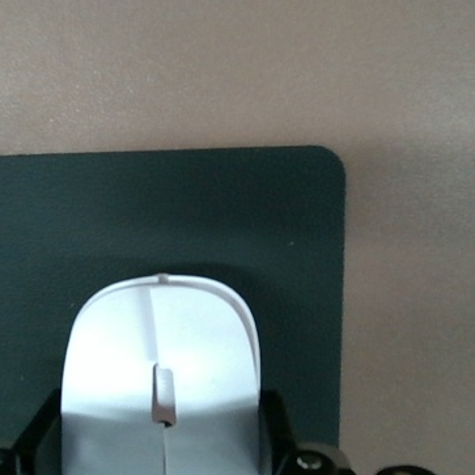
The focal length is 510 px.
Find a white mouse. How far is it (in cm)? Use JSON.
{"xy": [161, 360], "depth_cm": 14.2}
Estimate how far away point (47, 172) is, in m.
0.169
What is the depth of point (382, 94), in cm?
16.6
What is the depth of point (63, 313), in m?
0.178
